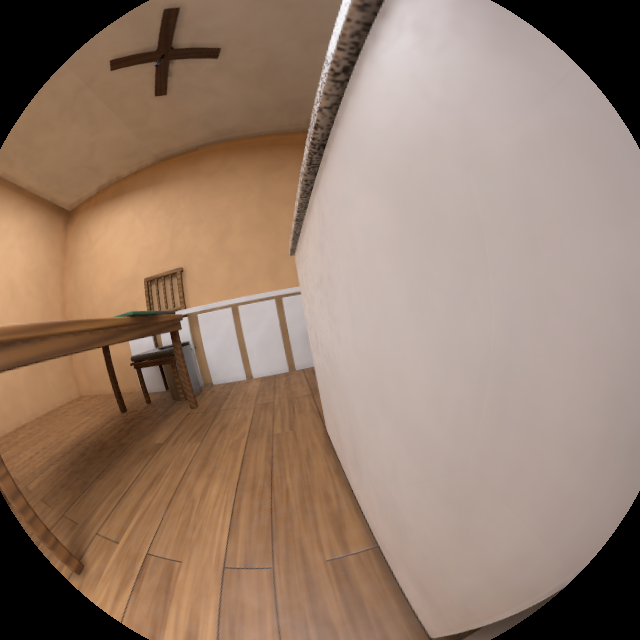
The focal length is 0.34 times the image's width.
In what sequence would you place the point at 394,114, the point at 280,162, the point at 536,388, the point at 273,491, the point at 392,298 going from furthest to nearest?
the point at 280,162
the point at 273,491
the point at 392,298
the point at 394,114
the point at 536,388

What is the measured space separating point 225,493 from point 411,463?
2.599 feet

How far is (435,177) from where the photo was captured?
9.4cm

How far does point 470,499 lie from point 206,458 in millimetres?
1120

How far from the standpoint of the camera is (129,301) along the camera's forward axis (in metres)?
1.91

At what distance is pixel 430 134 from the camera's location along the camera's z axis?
8.2 centimetres

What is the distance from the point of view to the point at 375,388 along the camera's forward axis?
0.851 ft

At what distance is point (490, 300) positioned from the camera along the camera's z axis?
8.2cm

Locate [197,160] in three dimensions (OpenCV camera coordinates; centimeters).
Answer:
(-156.4, -203.7, 195.7)

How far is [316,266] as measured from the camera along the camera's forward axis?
488 millimetres

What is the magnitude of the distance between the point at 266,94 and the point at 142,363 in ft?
9.84

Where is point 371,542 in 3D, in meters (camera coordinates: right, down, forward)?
(0.136, 0.586, 0.350)

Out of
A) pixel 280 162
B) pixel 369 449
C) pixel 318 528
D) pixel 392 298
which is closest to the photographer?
pixel 392 298

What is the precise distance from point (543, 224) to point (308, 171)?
372 mm

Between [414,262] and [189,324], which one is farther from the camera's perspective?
[189,324]

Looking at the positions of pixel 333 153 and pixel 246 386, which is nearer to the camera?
pixel 333 153

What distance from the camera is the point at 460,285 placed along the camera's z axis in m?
0.10

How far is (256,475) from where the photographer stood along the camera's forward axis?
0.70 m

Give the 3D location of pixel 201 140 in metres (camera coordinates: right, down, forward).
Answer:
(-1.510, -2.287, 1.824)

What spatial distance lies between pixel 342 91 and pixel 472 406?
31.6cm

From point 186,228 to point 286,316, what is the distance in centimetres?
155.6

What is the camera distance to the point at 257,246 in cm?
216.9

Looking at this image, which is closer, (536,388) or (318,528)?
(536,388)
